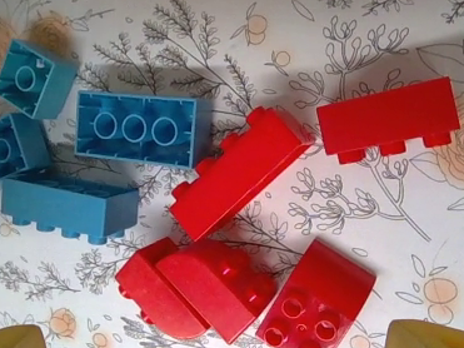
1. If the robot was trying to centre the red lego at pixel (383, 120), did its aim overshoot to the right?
no
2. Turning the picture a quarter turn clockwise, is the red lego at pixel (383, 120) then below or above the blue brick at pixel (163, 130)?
below
